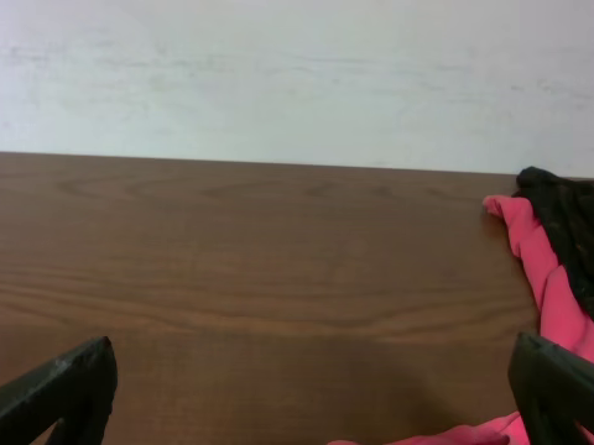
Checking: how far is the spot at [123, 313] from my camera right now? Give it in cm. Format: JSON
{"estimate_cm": 34.1}
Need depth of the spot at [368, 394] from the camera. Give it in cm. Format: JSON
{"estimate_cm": 27.8}
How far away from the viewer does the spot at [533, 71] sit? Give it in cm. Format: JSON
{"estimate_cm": 52.6}
